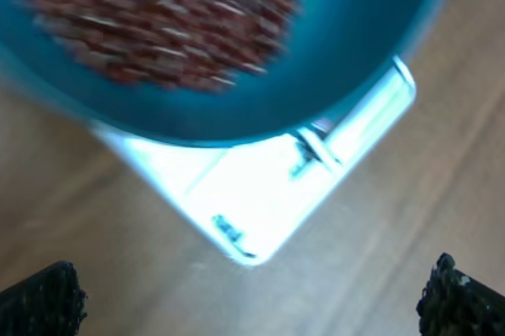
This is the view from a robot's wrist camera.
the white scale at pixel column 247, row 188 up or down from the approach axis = down
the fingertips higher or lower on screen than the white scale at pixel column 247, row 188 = lower
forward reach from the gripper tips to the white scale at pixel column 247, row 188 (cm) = 10.7
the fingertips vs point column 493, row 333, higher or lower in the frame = higher
